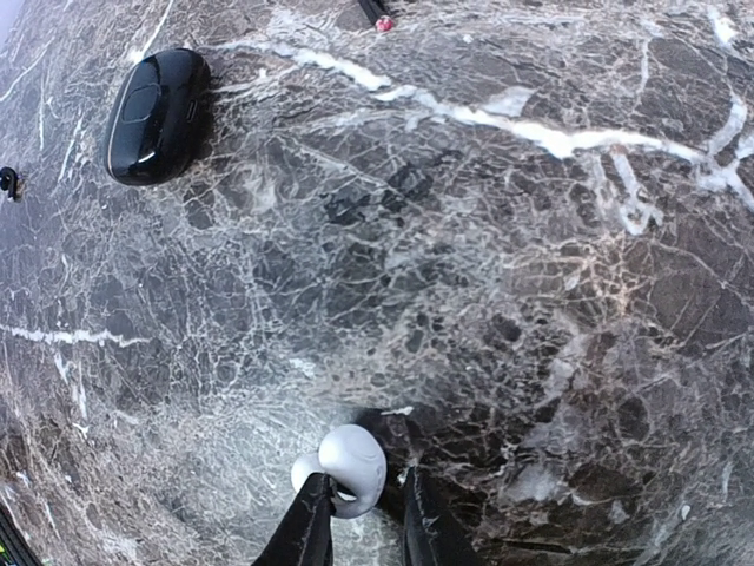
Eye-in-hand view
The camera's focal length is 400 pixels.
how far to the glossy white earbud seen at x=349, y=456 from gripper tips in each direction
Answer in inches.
left by 0.2 in, up by 0.4 in and forward by 0.1 in
